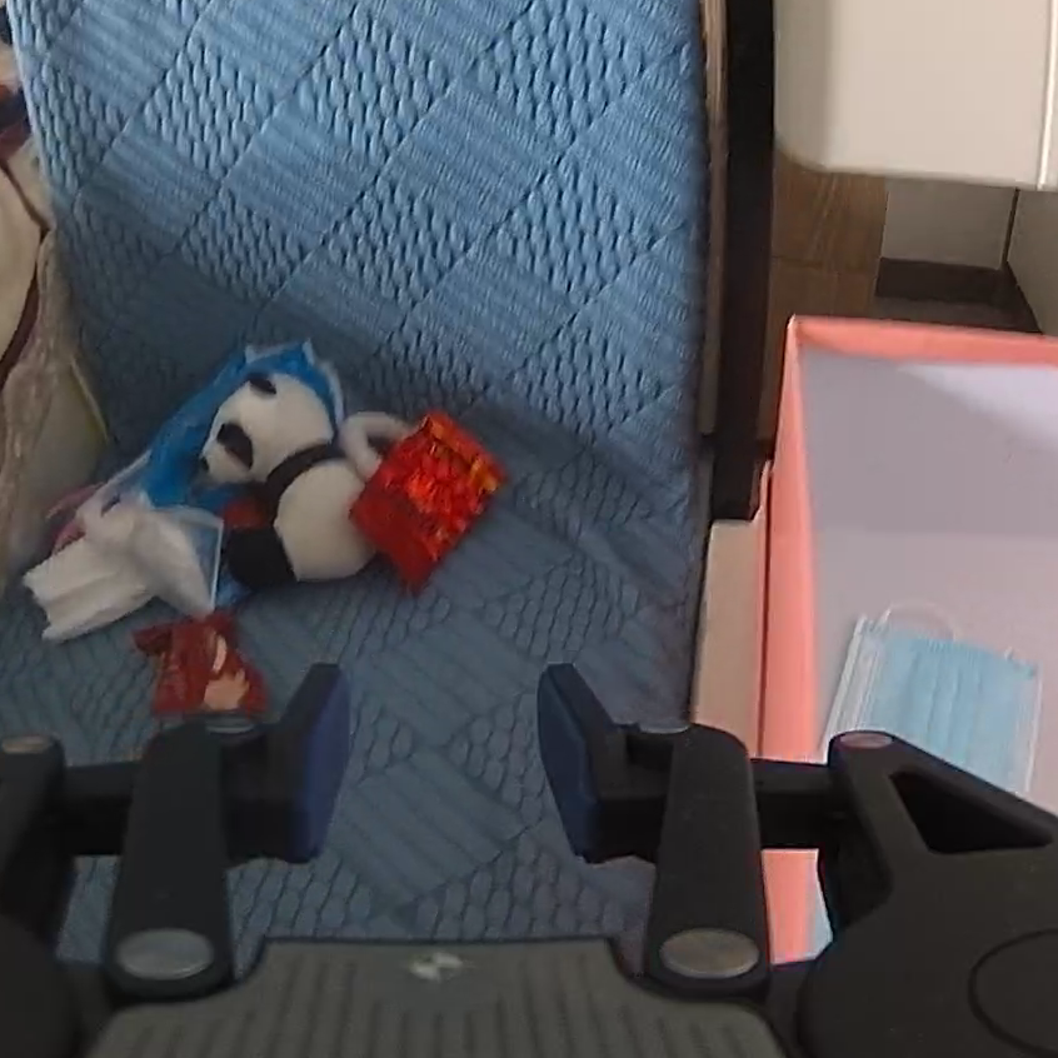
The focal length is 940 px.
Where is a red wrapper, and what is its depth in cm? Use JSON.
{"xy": [201, 668], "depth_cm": 39.7}
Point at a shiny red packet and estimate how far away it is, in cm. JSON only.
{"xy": [433, 480], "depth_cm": 47.5}
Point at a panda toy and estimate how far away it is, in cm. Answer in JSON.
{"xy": [289, 493], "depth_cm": 44.3}
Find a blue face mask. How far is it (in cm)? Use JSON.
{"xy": [946, 693], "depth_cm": 35.3}
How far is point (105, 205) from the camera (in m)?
0.48
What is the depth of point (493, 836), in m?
0.34
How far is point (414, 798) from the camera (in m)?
0.36
